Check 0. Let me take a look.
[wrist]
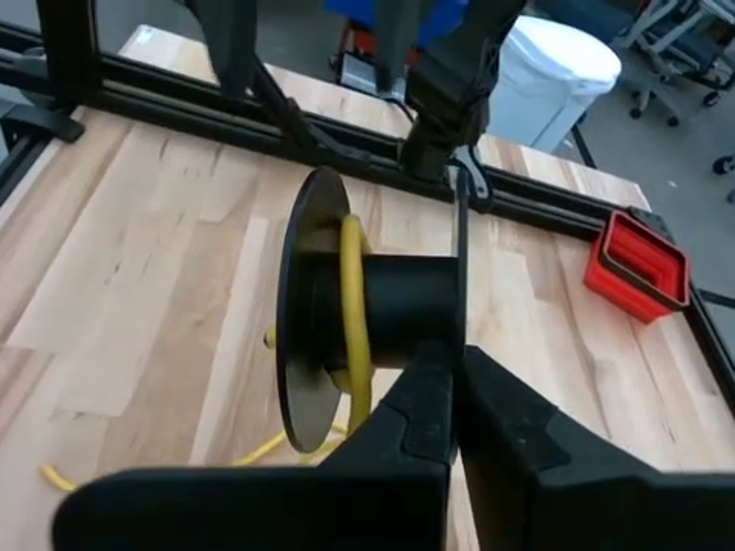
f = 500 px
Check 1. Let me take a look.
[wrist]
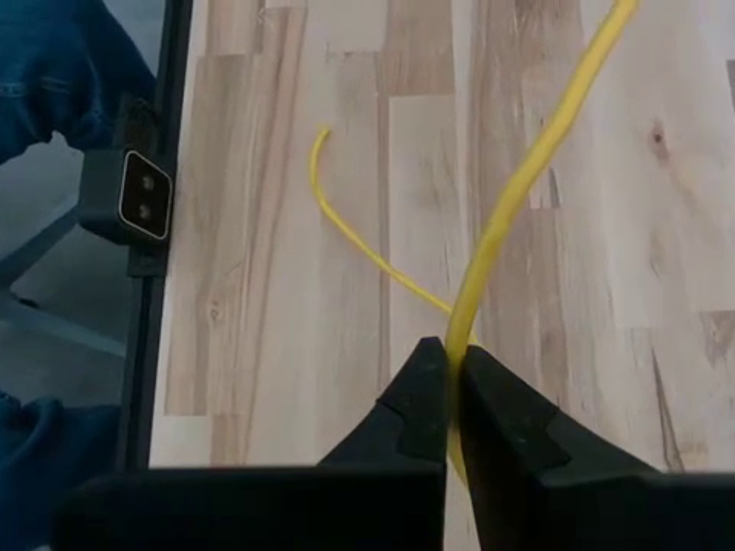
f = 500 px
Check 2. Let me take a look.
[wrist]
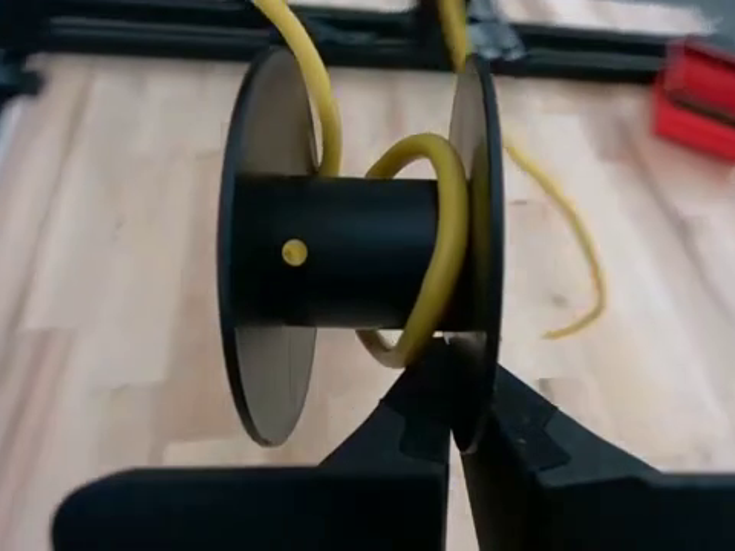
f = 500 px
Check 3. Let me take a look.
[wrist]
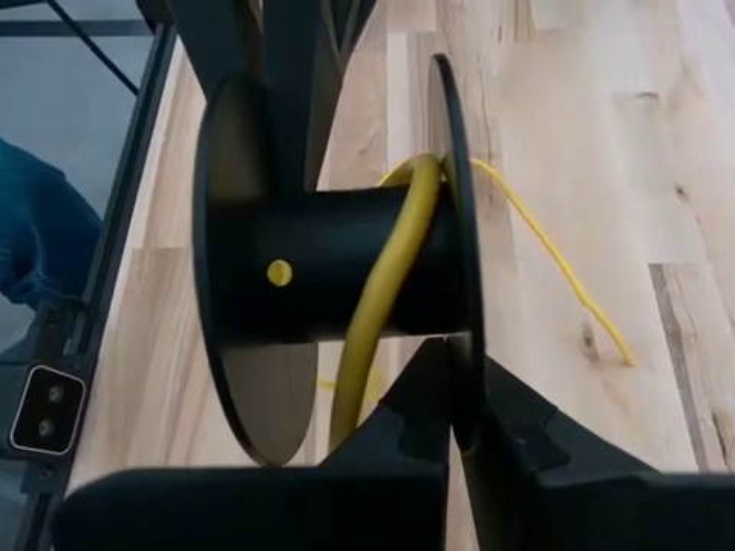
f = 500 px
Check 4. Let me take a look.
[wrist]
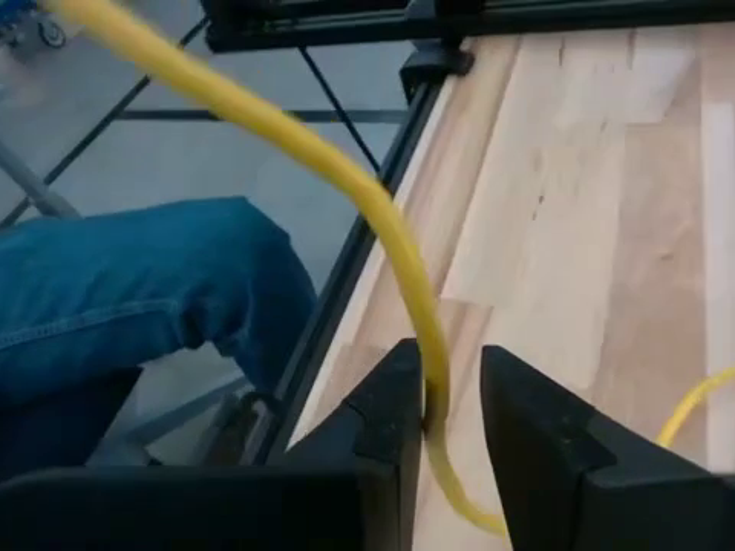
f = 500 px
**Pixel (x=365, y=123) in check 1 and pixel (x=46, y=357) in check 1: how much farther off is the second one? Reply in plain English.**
About 764 millimetres further away.

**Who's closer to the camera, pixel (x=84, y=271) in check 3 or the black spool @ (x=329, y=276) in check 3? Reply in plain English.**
the black spool @ (x=329, y=276) in check 3

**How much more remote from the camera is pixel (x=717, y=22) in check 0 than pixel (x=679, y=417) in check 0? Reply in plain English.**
Roughly 2592 millimetres farther from the camera.

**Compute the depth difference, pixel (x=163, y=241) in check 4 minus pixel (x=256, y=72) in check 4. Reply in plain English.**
Estimated -1637 millimetres.

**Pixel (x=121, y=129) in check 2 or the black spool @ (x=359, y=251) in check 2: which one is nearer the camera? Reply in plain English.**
The black spool @ (x=359, y=251) in check 2 is closer to the camera.

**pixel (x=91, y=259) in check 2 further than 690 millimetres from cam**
No.

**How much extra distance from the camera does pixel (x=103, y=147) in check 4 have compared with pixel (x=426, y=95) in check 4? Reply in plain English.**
About 1719 millimetres further away.

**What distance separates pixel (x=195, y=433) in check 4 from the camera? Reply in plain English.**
The depth is 1132 millimetres.

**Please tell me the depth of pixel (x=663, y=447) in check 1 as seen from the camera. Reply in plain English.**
That's 262 millimetres.

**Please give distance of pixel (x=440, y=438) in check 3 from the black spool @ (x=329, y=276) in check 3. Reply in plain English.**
Looks like 39 millimetres.

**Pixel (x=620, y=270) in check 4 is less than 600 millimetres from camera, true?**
Yes.

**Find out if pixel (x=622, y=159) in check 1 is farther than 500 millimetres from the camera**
No.

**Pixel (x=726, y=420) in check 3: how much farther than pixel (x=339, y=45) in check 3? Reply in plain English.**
Just about 167 millimetres.

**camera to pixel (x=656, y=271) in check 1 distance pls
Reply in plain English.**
Around 283 millimetres.

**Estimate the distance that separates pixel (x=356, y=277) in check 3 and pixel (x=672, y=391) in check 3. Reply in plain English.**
The distance is about 283 millimetres.

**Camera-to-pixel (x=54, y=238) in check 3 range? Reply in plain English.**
559 millimetres or so.

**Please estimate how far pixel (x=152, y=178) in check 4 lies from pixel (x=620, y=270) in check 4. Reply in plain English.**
roughly 1894 millimetres

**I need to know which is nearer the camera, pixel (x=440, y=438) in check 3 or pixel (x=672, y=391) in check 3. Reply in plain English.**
It looks like pixel (x=440, y=438) in check 3 is nearer.

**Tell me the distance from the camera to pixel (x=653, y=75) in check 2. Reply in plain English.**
521 millimetres, roughly.

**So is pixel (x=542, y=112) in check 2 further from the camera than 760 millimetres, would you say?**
No.

